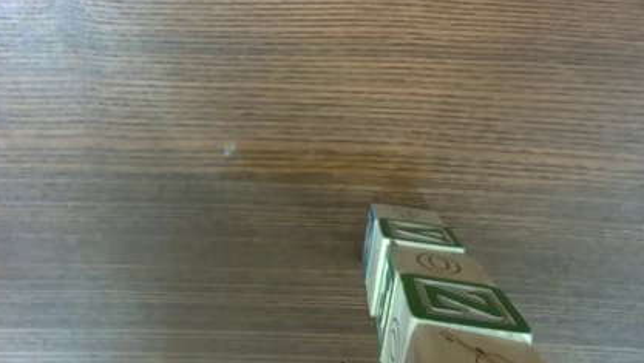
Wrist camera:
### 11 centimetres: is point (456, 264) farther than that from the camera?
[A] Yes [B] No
[A]

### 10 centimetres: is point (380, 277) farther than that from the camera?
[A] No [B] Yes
[B]

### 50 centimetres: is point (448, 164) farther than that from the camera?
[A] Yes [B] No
[B]

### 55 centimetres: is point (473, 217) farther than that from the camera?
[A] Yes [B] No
[B]

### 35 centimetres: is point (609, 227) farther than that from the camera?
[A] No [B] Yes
[A]

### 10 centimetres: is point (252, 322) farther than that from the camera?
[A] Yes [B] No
[A]

